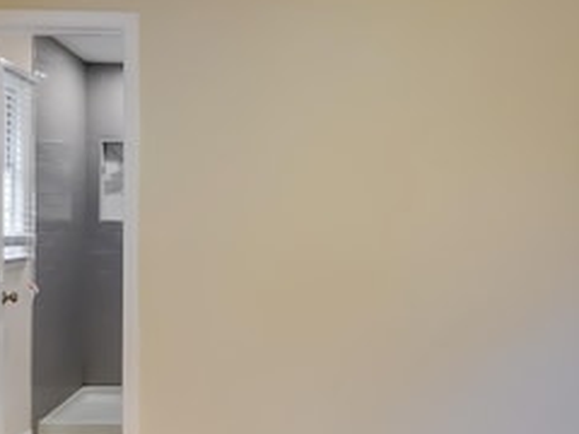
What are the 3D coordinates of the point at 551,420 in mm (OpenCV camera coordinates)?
(1047, 813, 2687)

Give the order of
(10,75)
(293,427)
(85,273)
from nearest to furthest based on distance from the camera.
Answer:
(293,427)
(10,75)
(85,273)

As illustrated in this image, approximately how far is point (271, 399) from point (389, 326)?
21.3 inches

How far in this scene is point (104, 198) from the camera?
495cm

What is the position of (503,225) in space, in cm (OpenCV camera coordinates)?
(85, 3, 270)

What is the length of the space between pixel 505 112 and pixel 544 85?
19 cm

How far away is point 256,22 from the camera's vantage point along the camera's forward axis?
8.91 feet

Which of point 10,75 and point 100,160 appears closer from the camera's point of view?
point 10,75

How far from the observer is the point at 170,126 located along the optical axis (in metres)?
2.71

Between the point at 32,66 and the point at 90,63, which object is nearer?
the point at 32,66

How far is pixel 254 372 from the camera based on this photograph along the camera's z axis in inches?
106

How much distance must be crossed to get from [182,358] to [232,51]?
3.95 feet

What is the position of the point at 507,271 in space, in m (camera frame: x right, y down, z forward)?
(0.87, 0.22, 2.70)

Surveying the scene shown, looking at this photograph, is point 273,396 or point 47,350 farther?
point 47,350

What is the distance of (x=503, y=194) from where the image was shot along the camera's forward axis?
2.70 meters

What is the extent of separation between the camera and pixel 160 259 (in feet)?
8.90

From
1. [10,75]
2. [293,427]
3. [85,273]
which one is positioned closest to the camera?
[293,427]

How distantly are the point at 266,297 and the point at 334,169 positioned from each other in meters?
0.57

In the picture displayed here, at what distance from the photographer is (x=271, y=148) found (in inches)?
107

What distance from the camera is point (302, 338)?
2.71 meters

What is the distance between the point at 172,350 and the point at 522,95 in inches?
67.1

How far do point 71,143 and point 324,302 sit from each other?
2.61 m

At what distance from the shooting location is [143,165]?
107 inches
